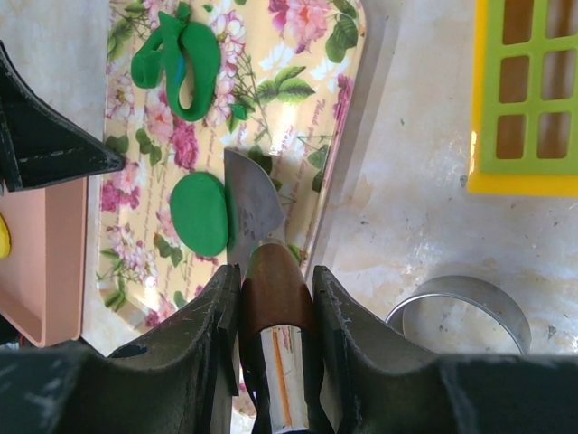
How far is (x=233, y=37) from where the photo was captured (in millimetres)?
259

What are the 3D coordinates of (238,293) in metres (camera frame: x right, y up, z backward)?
(-0.015, -0.022, -0.115)

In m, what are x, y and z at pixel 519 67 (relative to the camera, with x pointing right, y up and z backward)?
(0.090, 0.058, -0.151)

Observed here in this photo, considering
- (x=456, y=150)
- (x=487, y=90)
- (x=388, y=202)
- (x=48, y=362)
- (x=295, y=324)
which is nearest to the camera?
(x=48, y=362)

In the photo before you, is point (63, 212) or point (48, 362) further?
point (63, 212)

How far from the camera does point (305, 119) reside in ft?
0.786

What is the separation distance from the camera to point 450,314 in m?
0.215

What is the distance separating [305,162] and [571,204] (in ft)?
0.458

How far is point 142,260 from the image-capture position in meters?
0.356

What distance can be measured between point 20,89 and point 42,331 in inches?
10.79

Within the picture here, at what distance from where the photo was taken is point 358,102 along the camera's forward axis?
0.222 meters

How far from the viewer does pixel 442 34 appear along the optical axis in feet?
0.634

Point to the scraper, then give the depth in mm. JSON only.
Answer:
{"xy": [255, 203], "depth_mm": 260}

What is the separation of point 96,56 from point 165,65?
0.359 feet

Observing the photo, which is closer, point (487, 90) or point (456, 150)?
point (487, 90)

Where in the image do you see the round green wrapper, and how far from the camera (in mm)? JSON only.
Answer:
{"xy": [200, 212], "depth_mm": 293}

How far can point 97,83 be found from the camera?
1.157ft

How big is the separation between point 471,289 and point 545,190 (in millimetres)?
61

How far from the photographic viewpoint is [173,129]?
303 millimetres
